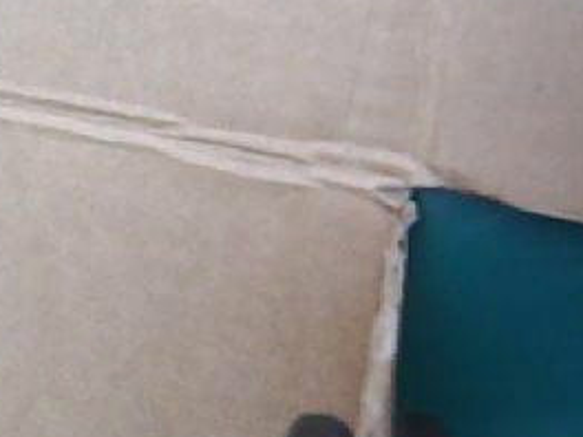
Input: Does point [135, 199] fall at a range of less than 300 millimeters from the camera?
A. Yes B. No
Output: A.
Input: Quick one: depth of point [182, 305]?
A. 165 millimeters B. 103 millimeters
Output: A.
Input: Is the gap between the camera and point [18, 98] smaller than 130 millimeters?
A. Yes B. No
Output: B.
Input: Give an estimate of the distance between point [232, 29] and point [18, 98].
A. 16 millimeters B. 7 millimeters C. 75 millimeters D. 35 millimeters
Output: D.
